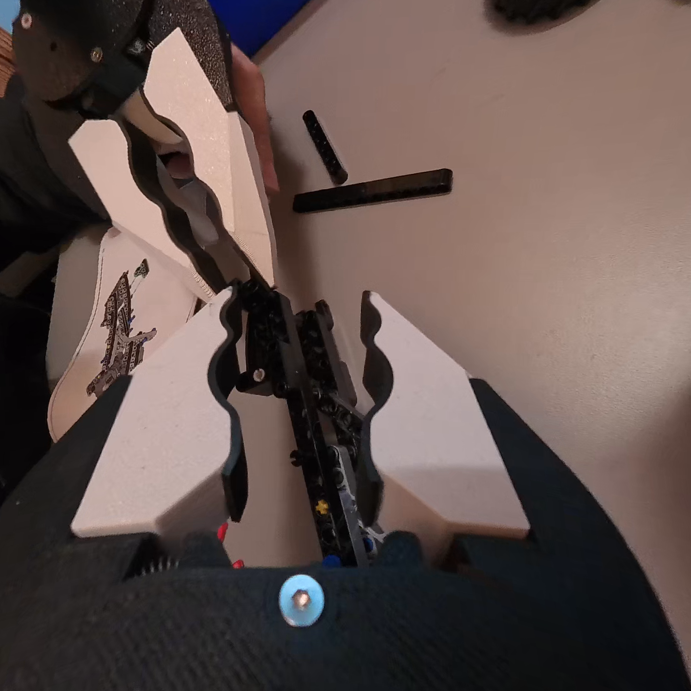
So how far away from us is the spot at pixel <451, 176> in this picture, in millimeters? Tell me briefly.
Roughly 178 mm from the viewpoint.
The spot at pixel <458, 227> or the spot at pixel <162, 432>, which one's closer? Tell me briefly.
The spot at pixel <162, 432>, it seems.
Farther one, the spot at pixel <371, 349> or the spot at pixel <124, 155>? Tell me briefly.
It's the spot at pixel <124, 155>.
